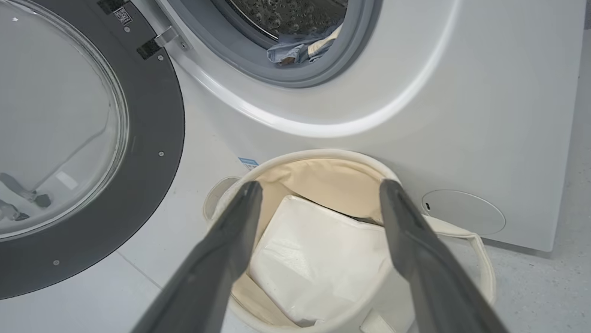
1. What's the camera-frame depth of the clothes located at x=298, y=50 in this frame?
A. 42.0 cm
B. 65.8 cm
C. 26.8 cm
A
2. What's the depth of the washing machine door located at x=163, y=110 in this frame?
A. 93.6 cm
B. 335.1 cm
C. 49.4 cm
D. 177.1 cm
C
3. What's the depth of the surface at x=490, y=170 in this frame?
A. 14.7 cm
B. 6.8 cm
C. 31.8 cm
C
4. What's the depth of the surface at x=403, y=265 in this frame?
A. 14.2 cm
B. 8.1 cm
B
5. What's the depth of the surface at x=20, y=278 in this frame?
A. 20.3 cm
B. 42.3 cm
B
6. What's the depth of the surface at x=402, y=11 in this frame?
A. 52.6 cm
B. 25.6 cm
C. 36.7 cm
B
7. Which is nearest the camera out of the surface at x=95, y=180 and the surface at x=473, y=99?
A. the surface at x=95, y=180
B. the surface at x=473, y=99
B
